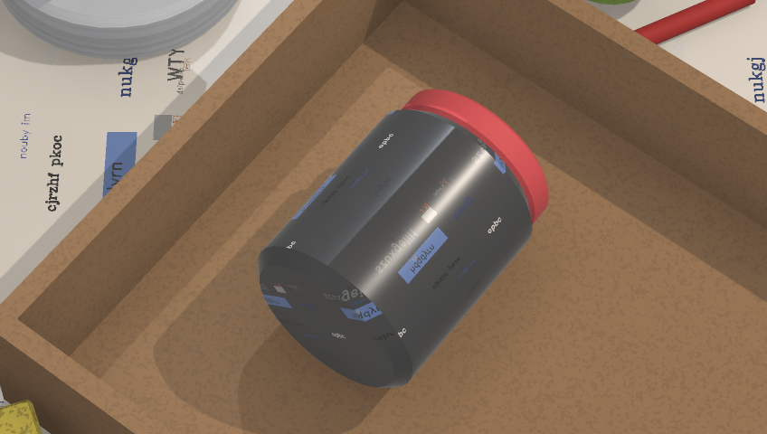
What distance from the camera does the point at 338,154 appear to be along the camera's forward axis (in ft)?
3.81

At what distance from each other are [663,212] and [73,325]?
0.941 feet

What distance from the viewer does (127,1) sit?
3.827ft

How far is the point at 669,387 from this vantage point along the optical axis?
43.30 inches

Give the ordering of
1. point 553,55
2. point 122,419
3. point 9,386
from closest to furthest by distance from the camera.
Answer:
point 122,419 → point 9,386 → point 553,55

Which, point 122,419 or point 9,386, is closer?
point 122,419

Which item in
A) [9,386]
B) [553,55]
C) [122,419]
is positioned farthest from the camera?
[553,55]

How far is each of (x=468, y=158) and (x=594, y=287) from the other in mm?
108

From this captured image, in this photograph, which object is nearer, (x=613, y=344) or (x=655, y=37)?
(x=613, y=344)

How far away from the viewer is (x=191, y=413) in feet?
3.58

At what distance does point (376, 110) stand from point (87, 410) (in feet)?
0.78

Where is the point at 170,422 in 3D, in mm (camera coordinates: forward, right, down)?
(1087, -97, 94)

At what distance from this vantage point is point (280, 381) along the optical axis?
1.10 m

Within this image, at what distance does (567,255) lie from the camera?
1.14 meters

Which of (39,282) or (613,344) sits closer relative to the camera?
(39,282)

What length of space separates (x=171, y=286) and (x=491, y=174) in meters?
0.17

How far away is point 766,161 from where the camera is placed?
1101 mm

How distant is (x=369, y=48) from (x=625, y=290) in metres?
0.18

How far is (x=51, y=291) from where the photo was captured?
3.432 ft

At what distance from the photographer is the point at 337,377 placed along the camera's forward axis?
3.609 ft

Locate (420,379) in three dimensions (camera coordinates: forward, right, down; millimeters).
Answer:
(1100, 17, 75)

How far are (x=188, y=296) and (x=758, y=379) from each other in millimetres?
268

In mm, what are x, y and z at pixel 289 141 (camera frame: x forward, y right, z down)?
(1165, -46, -37)
